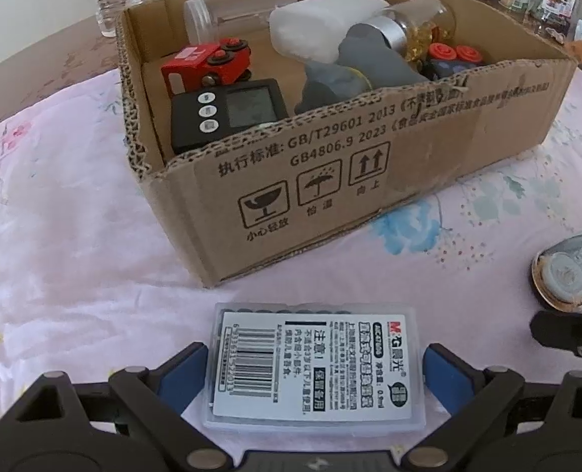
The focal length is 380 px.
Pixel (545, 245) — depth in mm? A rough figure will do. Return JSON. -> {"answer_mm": 178}
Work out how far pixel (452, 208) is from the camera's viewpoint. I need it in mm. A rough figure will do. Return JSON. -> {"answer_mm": 195}
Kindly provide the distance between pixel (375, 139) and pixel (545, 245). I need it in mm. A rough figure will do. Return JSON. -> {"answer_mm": 123}
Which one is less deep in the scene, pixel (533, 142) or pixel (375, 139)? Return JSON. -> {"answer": "pixel (375, 139)"}
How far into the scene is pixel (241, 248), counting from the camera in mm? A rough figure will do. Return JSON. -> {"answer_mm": 158}
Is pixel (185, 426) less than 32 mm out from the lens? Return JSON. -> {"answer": false}
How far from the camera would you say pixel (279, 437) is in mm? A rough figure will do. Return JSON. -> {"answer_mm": 131}
